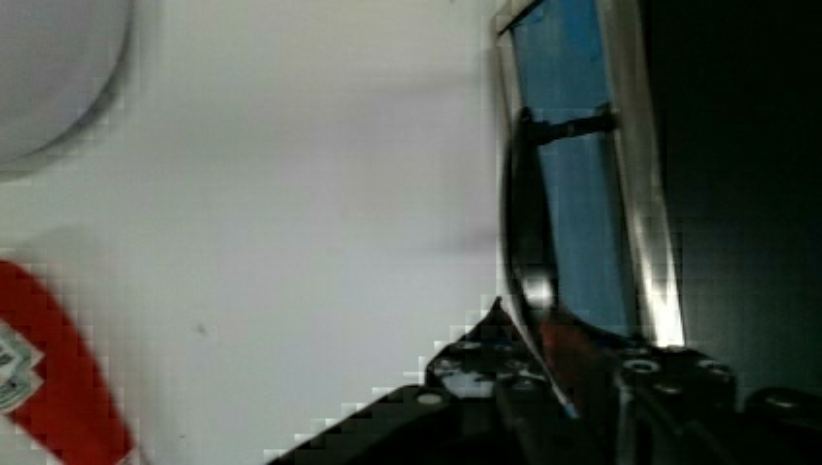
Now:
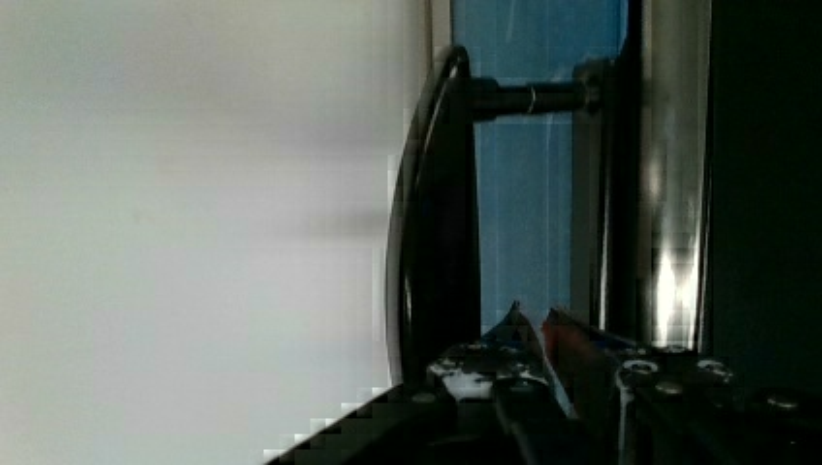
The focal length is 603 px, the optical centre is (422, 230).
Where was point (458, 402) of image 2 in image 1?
on the gripper
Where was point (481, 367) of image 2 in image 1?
on the gripper
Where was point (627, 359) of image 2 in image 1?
on the gripper
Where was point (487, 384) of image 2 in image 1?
on the gripper
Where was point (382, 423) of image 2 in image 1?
on the gripper
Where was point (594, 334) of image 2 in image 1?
on the gripper
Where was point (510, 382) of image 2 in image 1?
on the gripper
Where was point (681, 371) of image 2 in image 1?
on the gripper
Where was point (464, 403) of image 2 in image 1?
on the gripper
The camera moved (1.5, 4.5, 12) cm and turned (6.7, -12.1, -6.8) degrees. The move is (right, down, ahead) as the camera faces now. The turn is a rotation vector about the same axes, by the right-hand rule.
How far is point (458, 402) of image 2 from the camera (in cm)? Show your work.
Match in image 1: it moves with the camera, so can't triangulate
Depth by eye ~ 11.0 cm
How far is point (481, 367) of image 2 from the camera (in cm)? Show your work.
Match in image 1: it moves with the camera, so can't triangulate
Depth by eye ~ 12.5 cm
